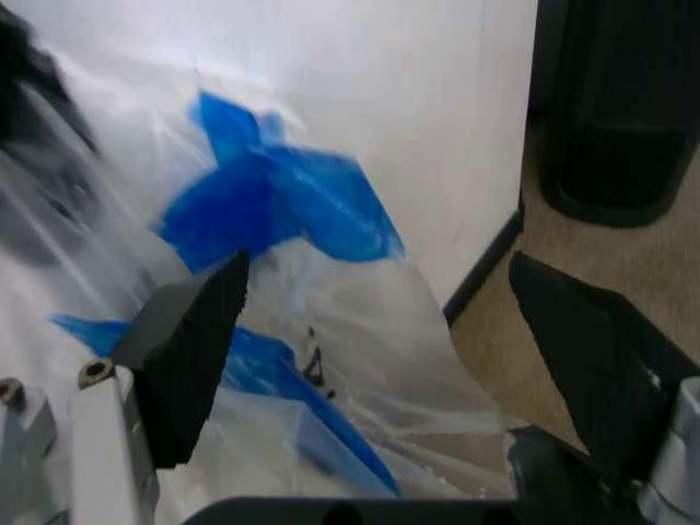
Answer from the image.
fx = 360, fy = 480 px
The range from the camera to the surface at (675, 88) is 50.7 cm.
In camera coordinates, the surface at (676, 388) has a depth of 7.1 cm.
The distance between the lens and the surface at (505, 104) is 50.8 cm.
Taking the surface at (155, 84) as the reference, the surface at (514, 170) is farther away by 40.0 cm.
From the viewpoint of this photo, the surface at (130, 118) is 20.0 cm away.
